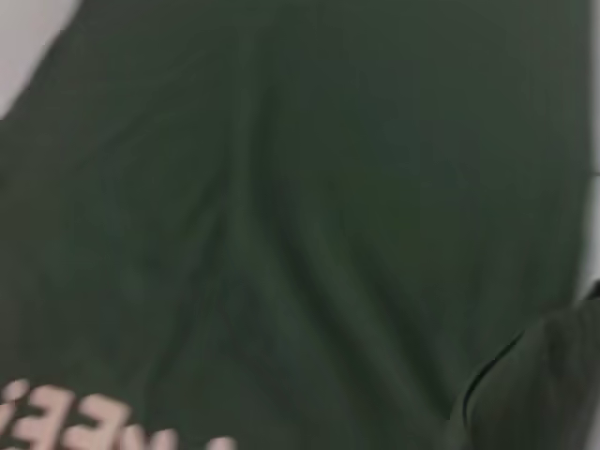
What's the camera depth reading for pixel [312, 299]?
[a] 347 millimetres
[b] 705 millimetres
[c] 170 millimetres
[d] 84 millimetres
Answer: a
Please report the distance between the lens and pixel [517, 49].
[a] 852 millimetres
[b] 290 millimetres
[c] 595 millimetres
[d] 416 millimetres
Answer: d
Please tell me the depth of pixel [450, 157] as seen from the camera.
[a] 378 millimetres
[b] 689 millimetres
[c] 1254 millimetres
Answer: a
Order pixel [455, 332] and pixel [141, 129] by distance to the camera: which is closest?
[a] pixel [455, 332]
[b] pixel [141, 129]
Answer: a
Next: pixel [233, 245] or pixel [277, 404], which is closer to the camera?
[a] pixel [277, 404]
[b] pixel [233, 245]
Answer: a
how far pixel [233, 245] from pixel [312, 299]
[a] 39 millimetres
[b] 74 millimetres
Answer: b
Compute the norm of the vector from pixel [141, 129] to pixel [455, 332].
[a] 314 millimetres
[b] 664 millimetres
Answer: a
